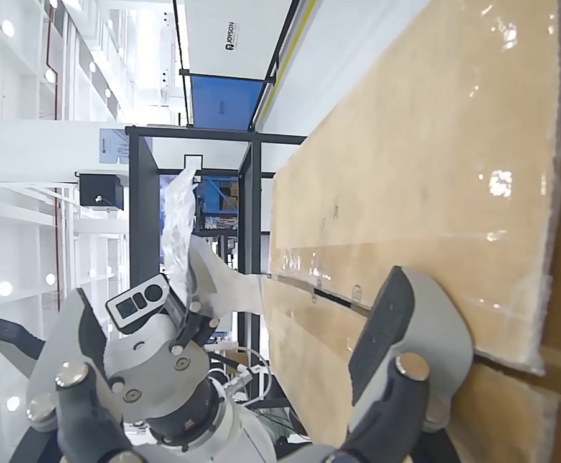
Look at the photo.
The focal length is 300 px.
Of the spot at pixel (104, 150) and the spot at pixel (171, 300), the camera is farther from the spot at pixel (104, 150).
The distance from the camera to the spot at pixel (73, 302) is 0.10 m.
Of the spot at pixel (357, 22) and the spot at pixel (258, 53), the camera is closer to the spot at pixel (357, 22).
Measured from the camera, the spot at pixel (348, 58) is 1.86 m away.
The straight-line distance between the spot at pixel (258, 53) and the spot at pixel (104, 150) is 2.00 m.
The depth at the spot at pixel (334, 179) is 0.18 m.
